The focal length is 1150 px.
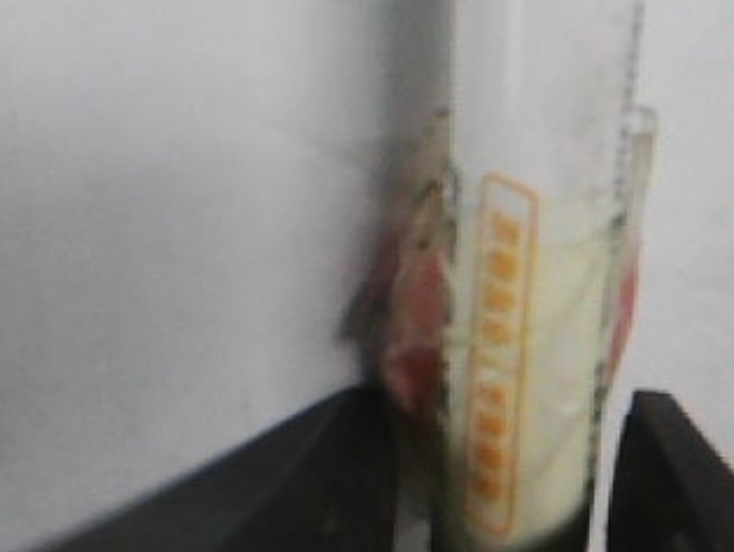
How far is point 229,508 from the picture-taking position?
0.341 ft

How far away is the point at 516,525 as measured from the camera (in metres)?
0.097

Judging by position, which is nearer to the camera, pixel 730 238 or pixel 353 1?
pixel 353 1

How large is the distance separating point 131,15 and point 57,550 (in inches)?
1.74

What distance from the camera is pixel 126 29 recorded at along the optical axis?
3.25 inches

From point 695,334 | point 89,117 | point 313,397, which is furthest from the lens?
point 695,334

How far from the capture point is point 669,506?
91mm

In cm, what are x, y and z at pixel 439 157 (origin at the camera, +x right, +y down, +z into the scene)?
(0.6, -1.0, 9.7)

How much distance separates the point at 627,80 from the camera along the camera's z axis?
81mm

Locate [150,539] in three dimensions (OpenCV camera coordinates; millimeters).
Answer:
(-18, 22, 102)

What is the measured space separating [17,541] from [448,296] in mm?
38

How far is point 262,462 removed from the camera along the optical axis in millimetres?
103

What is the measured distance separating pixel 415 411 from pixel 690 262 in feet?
0.128

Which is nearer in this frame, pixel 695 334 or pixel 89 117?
pixel 89 117

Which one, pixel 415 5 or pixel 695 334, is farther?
pixel 695 334

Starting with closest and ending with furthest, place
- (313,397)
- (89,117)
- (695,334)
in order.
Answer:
(89,117)
(313,397)
(695,334)

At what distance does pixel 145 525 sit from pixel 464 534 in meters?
0.026

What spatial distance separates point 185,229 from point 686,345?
0.212 ft

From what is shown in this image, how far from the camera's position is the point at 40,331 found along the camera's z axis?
0.089 m

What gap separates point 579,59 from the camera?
3.04 inches

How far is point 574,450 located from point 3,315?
45 millimetres

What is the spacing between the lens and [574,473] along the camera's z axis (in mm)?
96

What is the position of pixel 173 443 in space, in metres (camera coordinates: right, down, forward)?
(-0.016, 0.013, 0.099)
